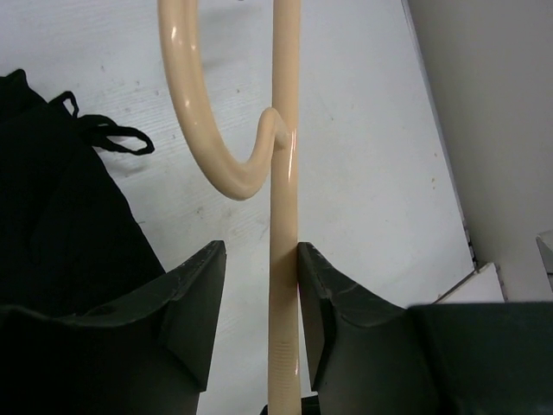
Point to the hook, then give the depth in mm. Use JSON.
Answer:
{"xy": [203, 130], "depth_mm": 76}

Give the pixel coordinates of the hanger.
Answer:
(285, 207)

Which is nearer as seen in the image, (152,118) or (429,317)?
(429,317)

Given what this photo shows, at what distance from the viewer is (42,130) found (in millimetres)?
243

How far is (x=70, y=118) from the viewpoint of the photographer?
0.834ft

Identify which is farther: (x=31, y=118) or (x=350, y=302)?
(x=31, y=118)

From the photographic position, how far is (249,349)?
14.85 inches

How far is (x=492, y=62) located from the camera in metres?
0.45

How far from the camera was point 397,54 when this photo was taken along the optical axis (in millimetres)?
461

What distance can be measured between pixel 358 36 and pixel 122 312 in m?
0.46

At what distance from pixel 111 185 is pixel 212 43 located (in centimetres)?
18.2

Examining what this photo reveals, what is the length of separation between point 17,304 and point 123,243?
8.5 cm

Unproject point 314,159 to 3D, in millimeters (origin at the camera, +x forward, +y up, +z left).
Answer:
(406, 63, -42)

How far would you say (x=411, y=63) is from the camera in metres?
0.47

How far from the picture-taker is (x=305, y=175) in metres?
0.40

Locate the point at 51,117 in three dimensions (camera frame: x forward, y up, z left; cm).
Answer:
(24.5, 7.0, 16.7)

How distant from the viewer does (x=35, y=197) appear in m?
0.24

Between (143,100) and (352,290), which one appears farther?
(143,100)

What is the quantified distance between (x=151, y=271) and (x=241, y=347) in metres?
0.14
